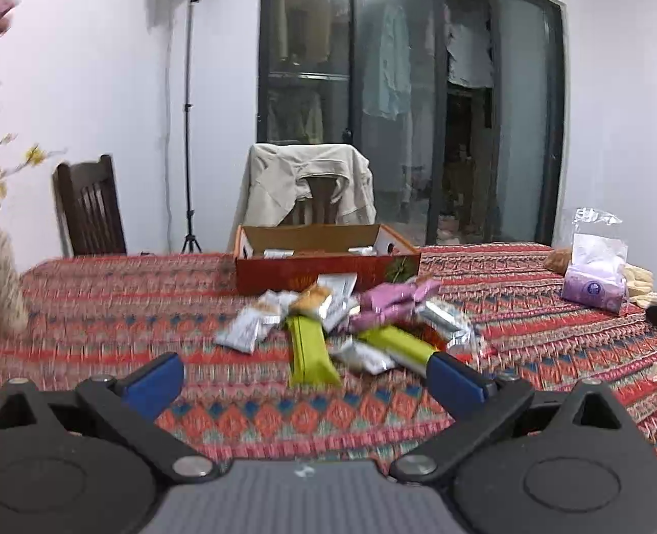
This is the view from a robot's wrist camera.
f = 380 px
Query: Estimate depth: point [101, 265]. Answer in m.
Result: 0.74 m
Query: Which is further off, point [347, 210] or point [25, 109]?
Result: point [347, 210]
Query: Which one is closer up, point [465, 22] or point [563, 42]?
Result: point [563, 42]
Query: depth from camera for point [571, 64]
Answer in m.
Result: 2.25 m
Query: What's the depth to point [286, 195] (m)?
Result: 1.48 m
